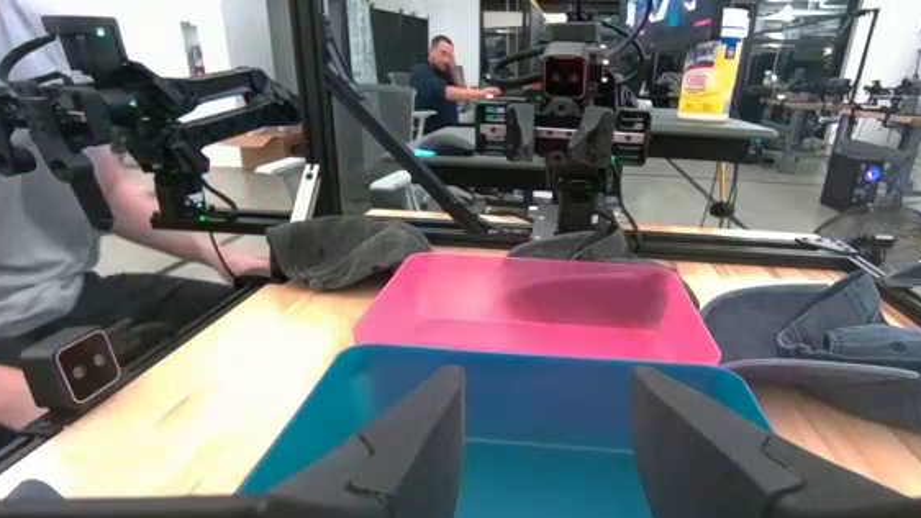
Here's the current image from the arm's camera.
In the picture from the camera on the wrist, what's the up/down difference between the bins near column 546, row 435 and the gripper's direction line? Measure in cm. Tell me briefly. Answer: Roughly 16.0 centimetres down.
